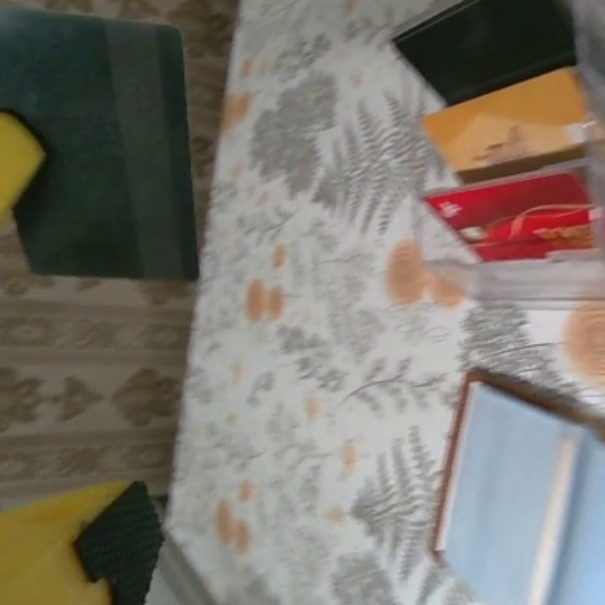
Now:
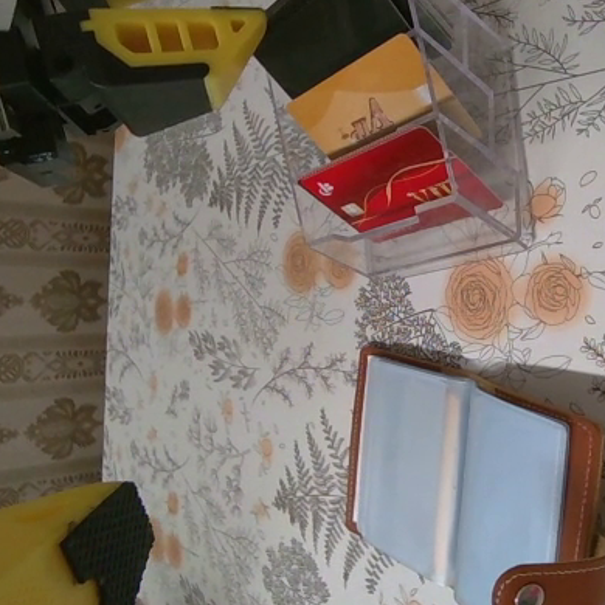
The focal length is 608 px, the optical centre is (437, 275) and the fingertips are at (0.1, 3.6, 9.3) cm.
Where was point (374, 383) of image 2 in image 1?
[478, 413]
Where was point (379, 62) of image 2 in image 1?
[532, 93]
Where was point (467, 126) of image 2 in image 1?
out of view
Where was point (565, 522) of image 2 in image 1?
out of view
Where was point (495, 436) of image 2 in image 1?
out of view
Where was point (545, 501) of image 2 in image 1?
out of view
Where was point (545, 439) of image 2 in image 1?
out of view
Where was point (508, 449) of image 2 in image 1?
out of view
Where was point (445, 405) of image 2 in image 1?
[558, 450]
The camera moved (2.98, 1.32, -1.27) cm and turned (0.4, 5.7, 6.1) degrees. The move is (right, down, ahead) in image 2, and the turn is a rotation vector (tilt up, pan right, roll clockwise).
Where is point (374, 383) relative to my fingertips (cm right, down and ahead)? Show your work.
Match in image 1: (478, 413)
Lens distortion: small
Corrected for the turn = (478, 413) rotated by (-0.4, -5.7, -6.1) degrees = (432, 415)
Disparity in x = 432 - 374 = 58 px
Pixels from centre = 432 - 437 = -5 px
Depth = (focal length * move right - pixels from centre * move ahead) / disparity = (608 * 2.98 - (-5) * (-1.27)) / 58 = (1811.84 - 6.35) / 58 = 1805.49 / 58 = 31.1 cm
Right of the camera = (x - centre x) * depth / focal length = (374 - 437) * 31.1 / 608 = -3.2 cm
Down from the camera = (y - centre y) * depth / focal length = (383 - 275) * 31.1 / 608 = 5.5 cm
Offset = (right, down, depth) - fingertips = (-3.2, 5.5, 31.1) - (0.1, 3.6, 9.3) = (-3.3, 1.9, 21.8) cm
Would closing now pinch that exact spot? no
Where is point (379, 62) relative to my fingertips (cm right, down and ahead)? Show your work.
Match in image 1: (532, 93)
Lens distortion: small
Corrected for the turn = (532, 93) rotated by (-0.4, -5.7, -6.1) degrees = (451, 93)
Disparity in x = 451 - 379 = 72 px
Pixels from centre = 451 - 437 = 14 px
Depth = (focal length * move right - pixels from centre * move ahead) / disparity = (608 * 2.98 - 14 * (-1.27)) / 72 = (1811.84 - (-17.78)) / 72 = 1829.62 / 72 = 25.4 cm
Right of the camera = (x - centre x) * depth / focal length = (379 - 437) * 25.4 / 608 = -2.4 cm
Down from the camera = (y - centre y) * depth / focal length = (62 - 275) * 25.4 / 608 = -8.9 cm
Offset = (right, down, depth) - fingertips = (-2.4, -8.9, 25.4) - (0.1, 3.6, 9.3) = (-2.5, -12.5, 16.1) cm
Would closing now pinch that exact spot? no
